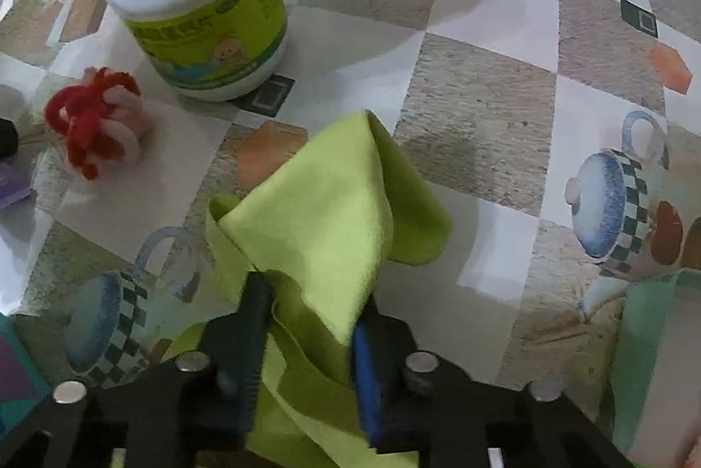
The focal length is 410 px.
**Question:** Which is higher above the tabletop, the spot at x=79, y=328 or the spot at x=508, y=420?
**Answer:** The spot at x=508, y=420.

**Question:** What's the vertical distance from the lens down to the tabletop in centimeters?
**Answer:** 13.8 centimetres.

